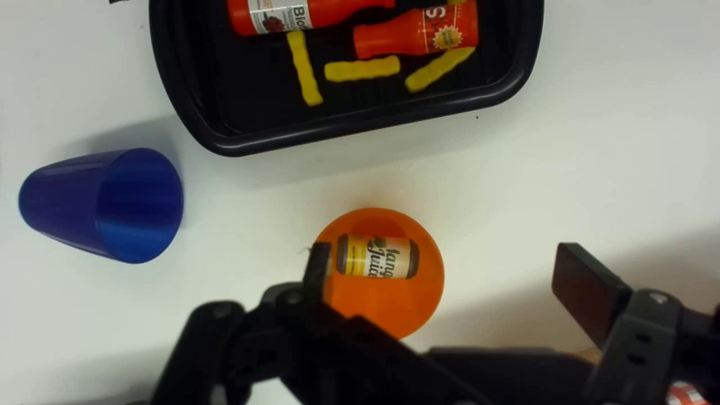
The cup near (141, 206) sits 31.2cm from the camera.
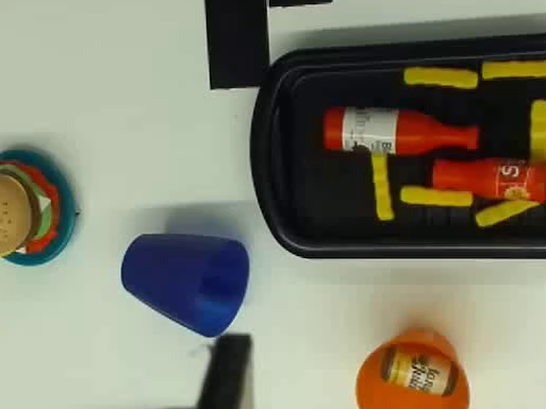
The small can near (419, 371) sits 53.9cm from the camera.
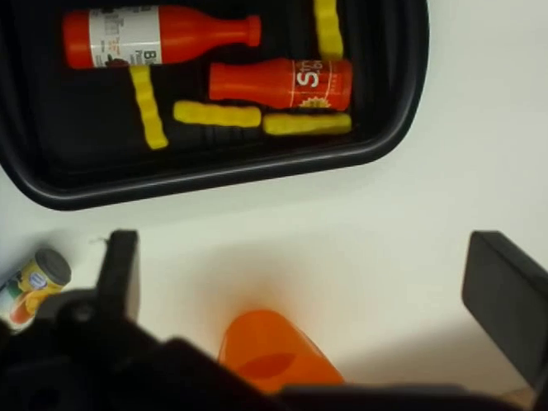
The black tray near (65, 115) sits 35.1cm from the camera.
